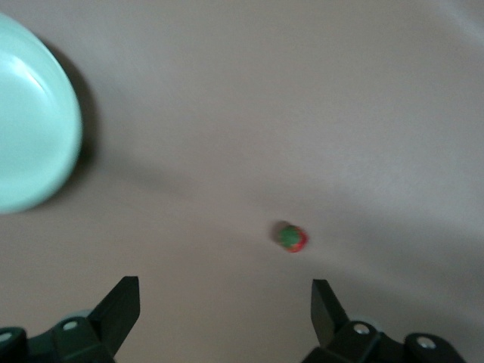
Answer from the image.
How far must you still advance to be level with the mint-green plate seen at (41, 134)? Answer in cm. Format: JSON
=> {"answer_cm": 15.9}
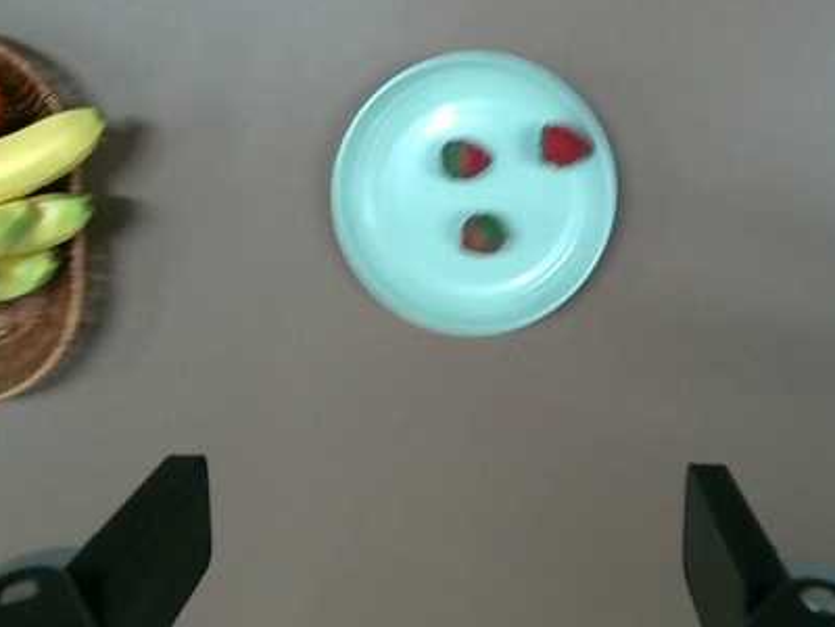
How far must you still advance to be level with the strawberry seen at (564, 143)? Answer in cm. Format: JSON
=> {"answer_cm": 40.2}
